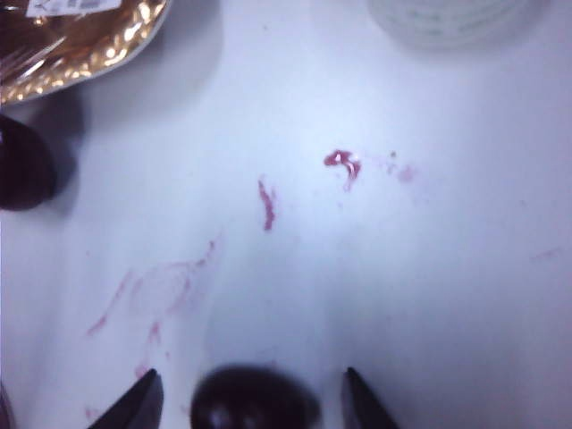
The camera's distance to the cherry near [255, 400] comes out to 0.09 meters.
